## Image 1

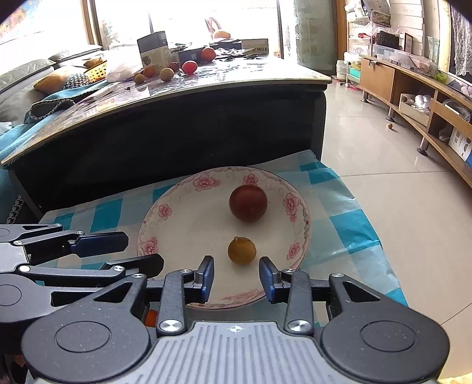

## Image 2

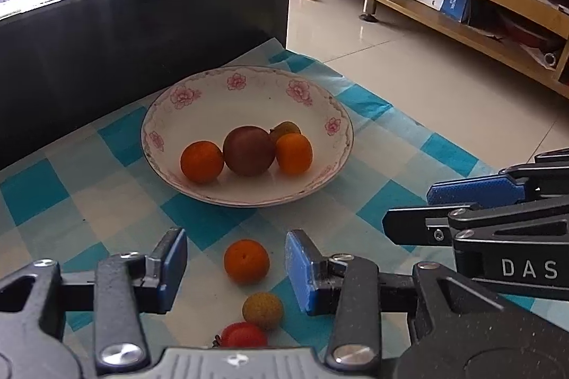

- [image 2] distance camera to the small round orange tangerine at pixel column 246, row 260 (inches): 10.1
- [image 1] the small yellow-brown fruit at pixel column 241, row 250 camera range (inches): 8.1
